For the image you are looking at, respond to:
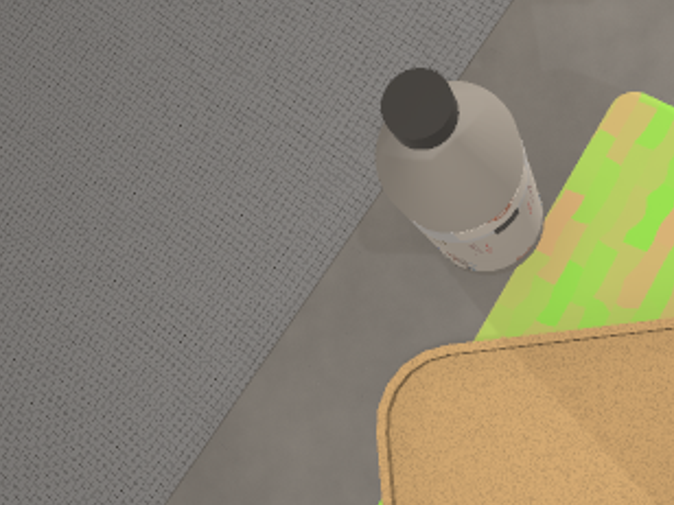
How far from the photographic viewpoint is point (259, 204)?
1543mm

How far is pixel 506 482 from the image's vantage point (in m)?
0.474

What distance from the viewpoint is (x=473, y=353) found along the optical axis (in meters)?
0.497

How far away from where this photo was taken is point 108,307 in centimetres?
160.3

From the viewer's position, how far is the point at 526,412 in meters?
0.479

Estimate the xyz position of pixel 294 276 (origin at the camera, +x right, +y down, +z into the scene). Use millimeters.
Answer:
(-75, 46, 1491)

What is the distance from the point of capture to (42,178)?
1710 mm

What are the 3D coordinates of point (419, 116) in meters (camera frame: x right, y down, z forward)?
(0.033, -0.054, 0.334)

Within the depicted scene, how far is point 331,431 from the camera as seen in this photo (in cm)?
52.0

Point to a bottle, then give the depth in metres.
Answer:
(458, 171), 0.360 metres

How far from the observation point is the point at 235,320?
4.959 feet
